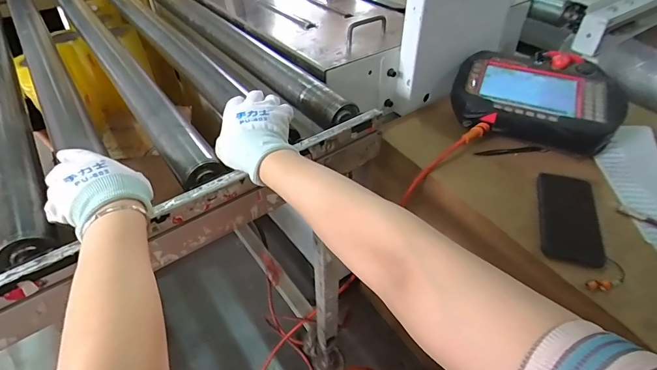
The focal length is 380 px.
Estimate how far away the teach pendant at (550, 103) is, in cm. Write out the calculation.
Opposite edges: (455, 77), (625, 118)
Actual size across the view: about 32.5 cm
Size in pixels = sqrt((625 - 455)^2 + (118 - 77)^2) = 175 px
Distance = focal length * actual size / size in pixels = 380 * 32.5 / 175 = 70.6 cm
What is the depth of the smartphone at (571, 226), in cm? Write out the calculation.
Opposite edges: (567, 176), (573, 264)
Actual size across the view: about 13.0 cm
Size in pixels = sqrt((573 - 567)^2 + (264 - 176)^2) = 88 px
Distance = focal length * actual size / size in pixels = 380 * 13.0 / 88 = 56.1 cm
